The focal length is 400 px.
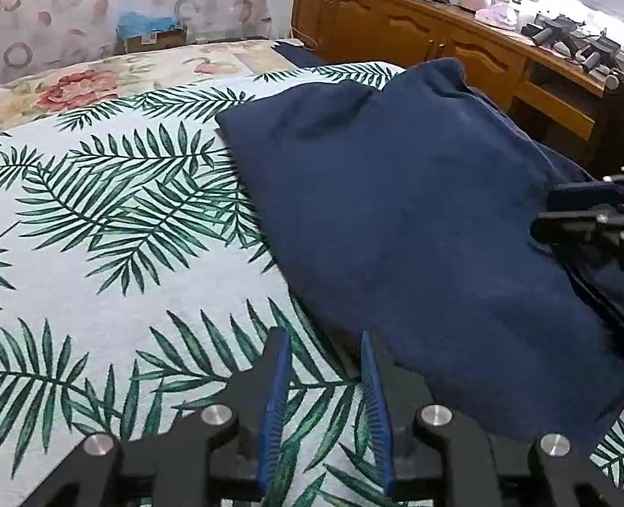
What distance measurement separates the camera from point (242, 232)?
231mm

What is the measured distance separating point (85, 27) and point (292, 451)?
2.124 m

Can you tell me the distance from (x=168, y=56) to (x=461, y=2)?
1.242 meters

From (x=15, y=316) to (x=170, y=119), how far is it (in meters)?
0.224

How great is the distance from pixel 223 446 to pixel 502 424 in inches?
5.11

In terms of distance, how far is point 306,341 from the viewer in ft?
0.602

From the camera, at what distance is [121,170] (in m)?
0.263

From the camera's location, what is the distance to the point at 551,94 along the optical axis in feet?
3.379

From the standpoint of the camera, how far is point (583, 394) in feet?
0.512

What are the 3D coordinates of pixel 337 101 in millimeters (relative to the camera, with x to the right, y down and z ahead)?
(21, -125, 308)

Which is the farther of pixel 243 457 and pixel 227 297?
pixel 227 297

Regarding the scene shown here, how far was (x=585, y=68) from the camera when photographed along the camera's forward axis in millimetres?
942

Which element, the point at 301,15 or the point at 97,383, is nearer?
the point at 97,383

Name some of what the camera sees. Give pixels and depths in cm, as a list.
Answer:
- bed (13,273): 18.5 cm
- wooden cabinet (397,23): 145.7 cm
- floral sheet (90,87): 99.6 cm

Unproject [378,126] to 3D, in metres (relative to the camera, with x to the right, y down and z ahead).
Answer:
(0.051, -0.098, 0.289)

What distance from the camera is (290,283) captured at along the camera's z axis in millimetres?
206

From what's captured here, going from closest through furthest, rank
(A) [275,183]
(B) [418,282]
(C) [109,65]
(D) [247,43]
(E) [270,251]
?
1. (B) [418,282]
2. (E) [270,251]
3. (A) [275,183]
4. (C) [109,65]
5. (D) [247,43]

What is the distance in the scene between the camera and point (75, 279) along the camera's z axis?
19.1 cm
